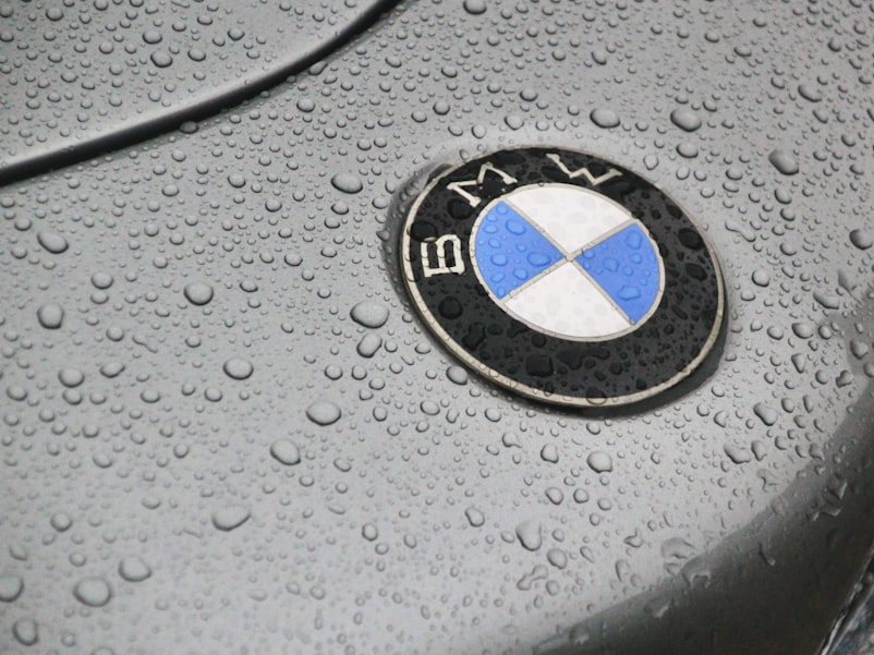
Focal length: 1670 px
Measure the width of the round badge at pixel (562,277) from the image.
Roughly 0.078m.
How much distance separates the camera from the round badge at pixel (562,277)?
Estimated at 0.392m.
